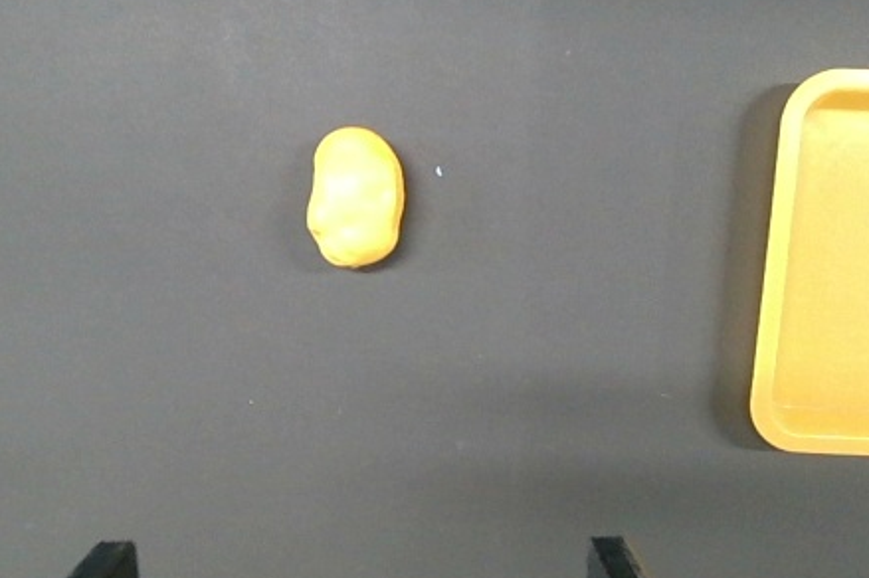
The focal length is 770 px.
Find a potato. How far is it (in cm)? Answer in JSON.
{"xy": [357, 187], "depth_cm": 51.4}
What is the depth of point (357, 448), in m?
0.58
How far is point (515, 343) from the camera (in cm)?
56.3
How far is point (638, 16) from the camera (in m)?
0.52
